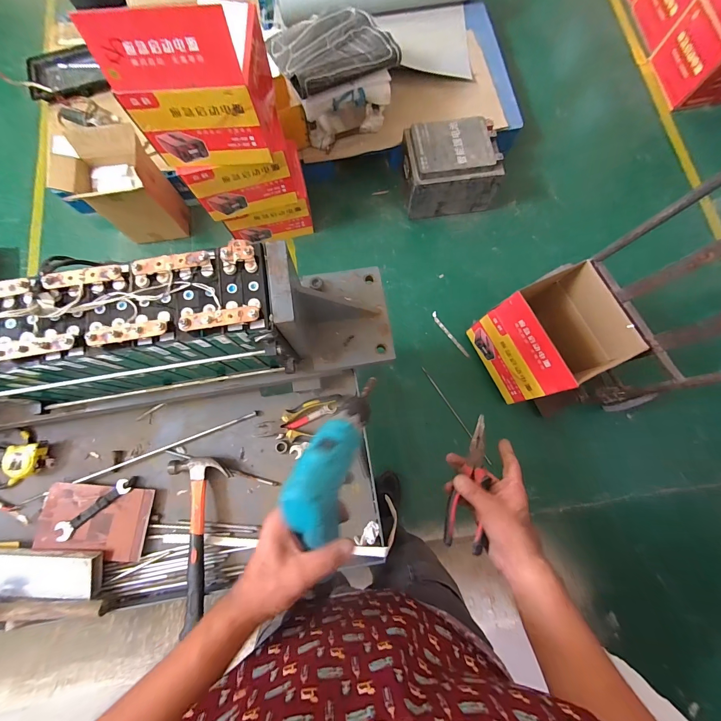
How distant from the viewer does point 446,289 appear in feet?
4.843

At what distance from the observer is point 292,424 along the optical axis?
0.691 meters

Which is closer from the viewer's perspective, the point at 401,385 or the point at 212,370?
the point at 212,370

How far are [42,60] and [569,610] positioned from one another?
8.939 ft

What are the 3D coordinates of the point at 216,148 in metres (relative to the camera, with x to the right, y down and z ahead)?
(-0.450, -0.664, 1.003)

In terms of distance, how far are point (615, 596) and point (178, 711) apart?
1673mm

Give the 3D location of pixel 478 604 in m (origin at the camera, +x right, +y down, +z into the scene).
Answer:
(0.405, 0.839, 1.100)

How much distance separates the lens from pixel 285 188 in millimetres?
1237

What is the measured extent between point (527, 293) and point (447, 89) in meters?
0.957

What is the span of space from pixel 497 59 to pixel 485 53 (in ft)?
0.229

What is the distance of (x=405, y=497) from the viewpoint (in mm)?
1343

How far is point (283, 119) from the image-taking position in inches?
51.63

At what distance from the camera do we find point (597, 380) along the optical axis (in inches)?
51.14

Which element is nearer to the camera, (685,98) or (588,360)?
(588,360)

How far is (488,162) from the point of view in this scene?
4.256ft

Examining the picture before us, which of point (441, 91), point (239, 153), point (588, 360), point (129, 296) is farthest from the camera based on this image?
point (441, 91)

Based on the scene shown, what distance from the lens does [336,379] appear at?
2.369 ft

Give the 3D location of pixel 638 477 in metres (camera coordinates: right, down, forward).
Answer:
(1.196, 0.506, 1.381)

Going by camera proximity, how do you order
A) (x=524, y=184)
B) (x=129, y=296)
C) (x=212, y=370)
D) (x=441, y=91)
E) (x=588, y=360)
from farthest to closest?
(x=524, y=184) > (x=441, y=91) > (x=588, y=360) > (x=212, y=370) > (x=129, y=296)

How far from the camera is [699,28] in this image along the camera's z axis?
1.352 m

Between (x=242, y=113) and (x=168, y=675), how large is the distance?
3.824ft

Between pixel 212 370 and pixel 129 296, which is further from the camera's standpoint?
pixel 212 370

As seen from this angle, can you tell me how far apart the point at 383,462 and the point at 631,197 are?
5.132 feet
